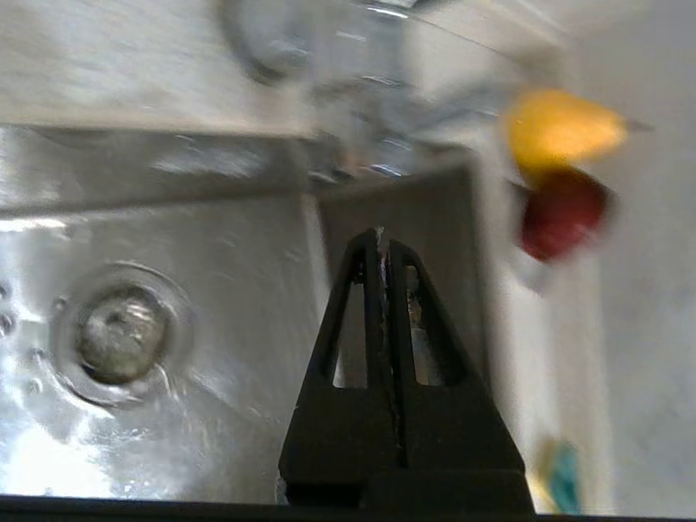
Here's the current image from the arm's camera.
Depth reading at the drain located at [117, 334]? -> About 15.8 in.
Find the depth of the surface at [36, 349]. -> About 14.0 in.
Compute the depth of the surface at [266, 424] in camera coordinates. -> About 20.3 in.
